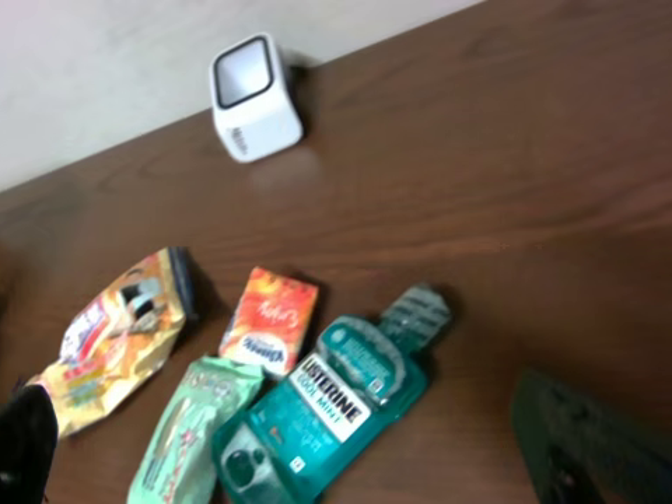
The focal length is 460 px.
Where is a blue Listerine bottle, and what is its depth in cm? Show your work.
Pixel: (286, 445)
Endpoints: (302, 362), (373, 437)
Apparent size = sqrt((373 - 302)**2 + (437 - 362)**2) = 103 px
Physical size ~ 6.1 cm
Distance from the camera = focal length * physical size / apparent size = 460 * 6.1 / 103 = 27.2 cm
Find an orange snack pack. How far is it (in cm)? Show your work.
Pixel: (262, 342)
Endpoints: (254, 363), (288, 279)
Apparent size = sqrt((288 - 254)**2 + (363 - 279)**2) = 91 px
Physical size ~ 6.6 cm
Distance from the camera = focal length * physical size / apparent size = 460 * 6.6 / 91 = 33.4 cm
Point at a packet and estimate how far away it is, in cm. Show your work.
Pixel: (122, 333)
Endpoints: (88, 307), (149, 375)
Apparent size = sqrt((149 - 88)**2 + (375 - 307)**2) = 91 px
Physical size ~ 8.0 cm
Distance from the camera = focal length * physical size / apparent size = 460 * 8.0 / 91 = 40.4 cm
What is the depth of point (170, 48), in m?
0.59
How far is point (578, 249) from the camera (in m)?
0.28
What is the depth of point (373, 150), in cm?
43.5
